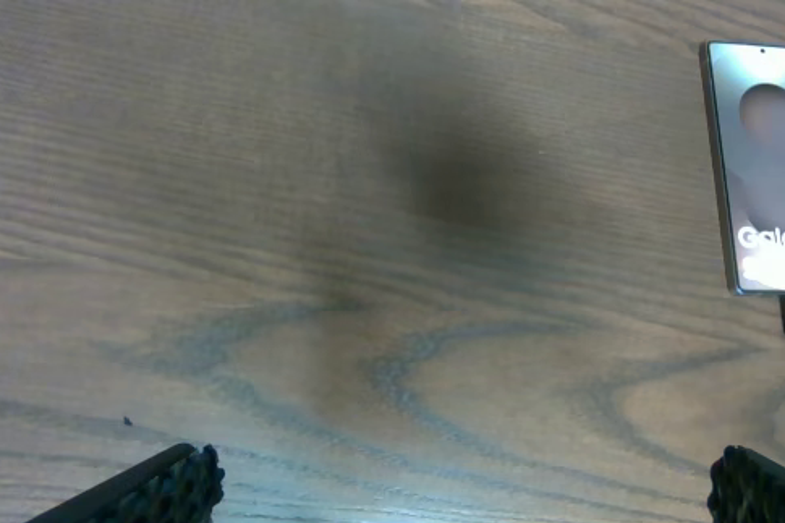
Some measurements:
[request] left shift needed to align gripper with the phone?
[reply] no
[request] Would moving the gripper 9 centimeters in its pointing direction leave it still before the phone?
[reply] yes
